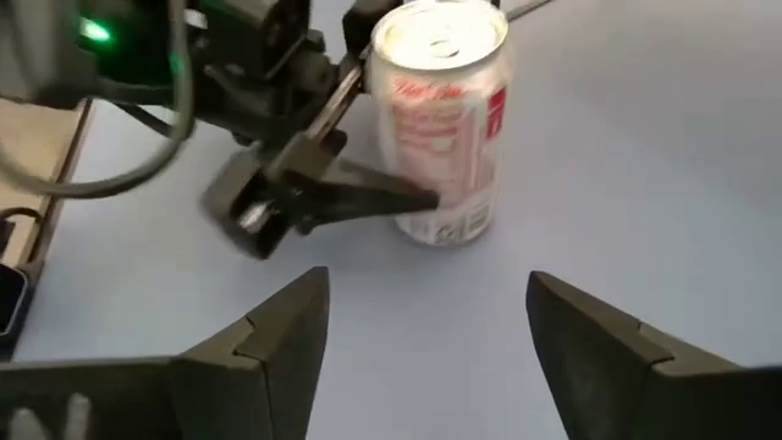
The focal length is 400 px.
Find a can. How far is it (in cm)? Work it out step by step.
Location: (442, 122)
Edges: (379, 122), (501, 122)
Size in pixels = 501 - 379 = 122 px
Real size ≈ 5.5 cm
Depth = focal length * real size / size in pixels = 400 * 5.5 / 122 = 18.0 cm
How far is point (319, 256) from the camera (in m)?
0.25
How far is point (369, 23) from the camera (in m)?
0.23
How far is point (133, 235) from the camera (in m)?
0.27
